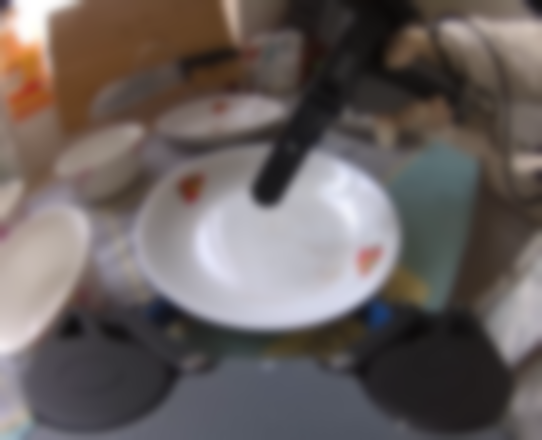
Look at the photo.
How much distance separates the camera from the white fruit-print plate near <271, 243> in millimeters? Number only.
180

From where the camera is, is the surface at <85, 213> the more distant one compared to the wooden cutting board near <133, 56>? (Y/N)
N

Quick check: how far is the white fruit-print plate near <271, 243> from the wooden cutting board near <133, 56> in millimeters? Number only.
390

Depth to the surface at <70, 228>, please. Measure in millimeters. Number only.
137

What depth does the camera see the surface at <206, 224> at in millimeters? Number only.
187

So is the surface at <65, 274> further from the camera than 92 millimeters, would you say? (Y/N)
Y

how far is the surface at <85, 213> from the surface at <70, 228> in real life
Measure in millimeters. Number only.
98

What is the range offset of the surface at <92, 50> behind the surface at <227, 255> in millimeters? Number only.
83

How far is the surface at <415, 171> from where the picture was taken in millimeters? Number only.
281

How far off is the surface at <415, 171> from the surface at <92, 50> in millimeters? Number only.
518

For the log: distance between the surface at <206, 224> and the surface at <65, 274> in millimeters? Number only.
124

